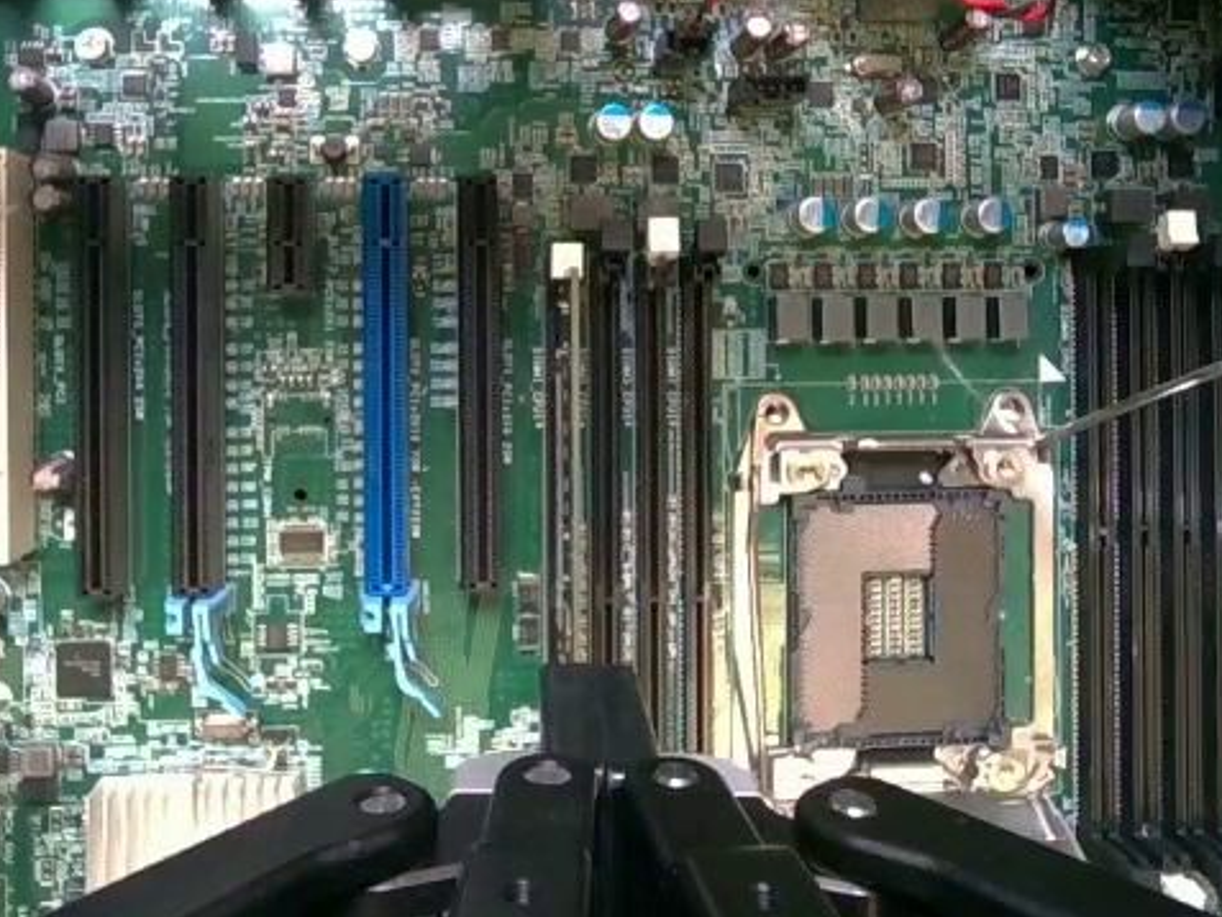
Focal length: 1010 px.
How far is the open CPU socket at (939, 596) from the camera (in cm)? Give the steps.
Actual size ≈ 7.8 cm
Endpoints: (730, 601), (1053, 594)
Size in pixels = sqrt((1053 - 730)^2 + (601 - 594)^2) = 323 px
Distance = focal length * actual size / size in pixels = 1010 * 7.8 / 323 = 24.4 cm
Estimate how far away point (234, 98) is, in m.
0.225
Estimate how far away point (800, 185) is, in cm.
23.3
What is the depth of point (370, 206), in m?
0.218
